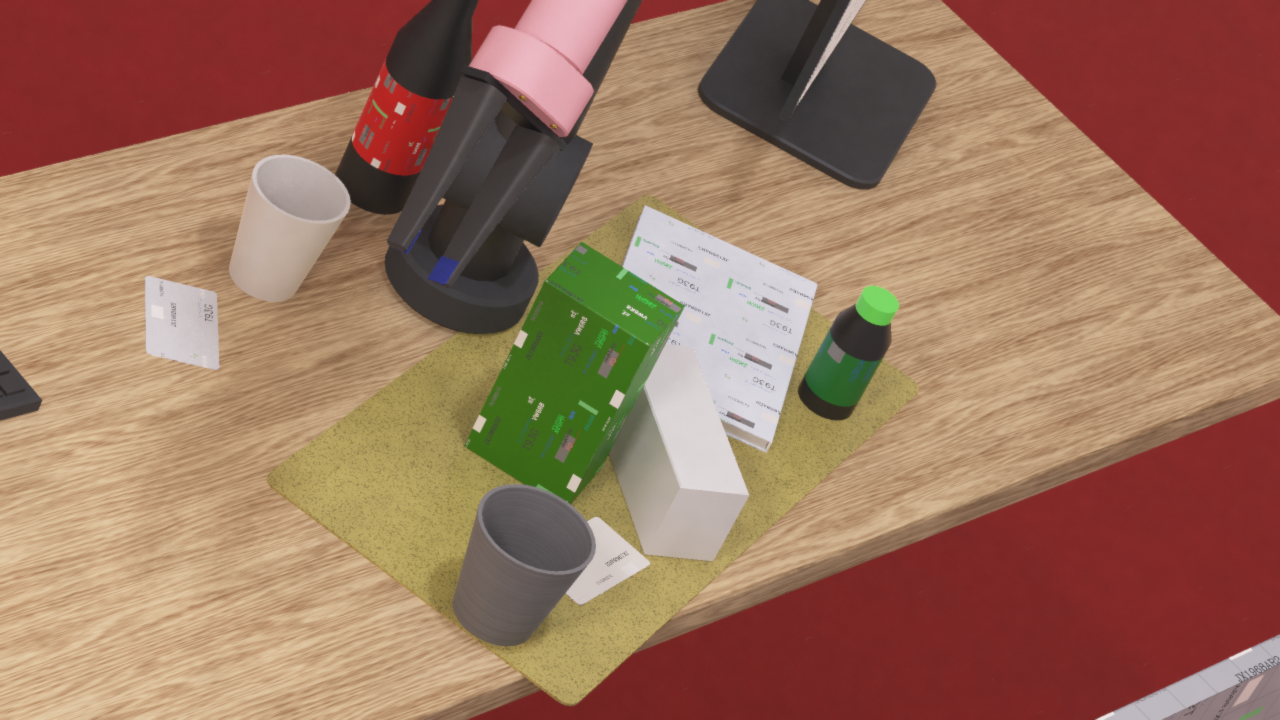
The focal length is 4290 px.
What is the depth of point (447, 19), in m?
3.150
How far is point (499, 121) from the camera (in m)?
3.102
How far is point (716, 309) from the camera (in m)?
3.297
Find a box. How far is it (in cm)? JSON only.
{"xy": [574, 374], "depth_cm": 300.4}
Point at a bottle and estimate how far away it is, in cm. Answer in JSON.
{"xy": [849, 355], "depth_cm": 322.8}
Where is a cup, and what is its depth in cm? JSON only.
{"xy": [285, 225], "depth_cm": 305.9}
